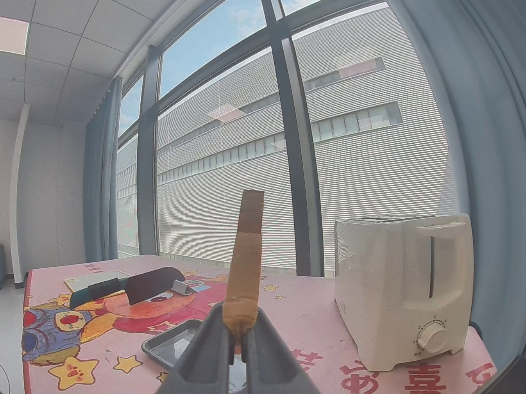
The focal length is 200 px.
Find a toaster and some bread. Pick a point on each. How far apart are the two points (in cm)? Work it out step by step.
Toaster: pixel (403, 286), depth ≈ 15.4 cm
Bread: pixel (245, 258), depth ≈ 8.8 cm
Gap across the image ≈ 16.8 cm
Depth gap = 15.4 - 8.8 = 6.6 cm
Straight-line distance = sqrt(gap across the image^2 + depth gap^2) = sqrt(16.8^2 + 6.6^2) = 18.0 cm
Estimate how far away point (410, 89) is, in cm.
61.4
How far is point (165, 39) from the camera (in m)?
1.797
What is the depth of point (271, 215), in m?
1.023
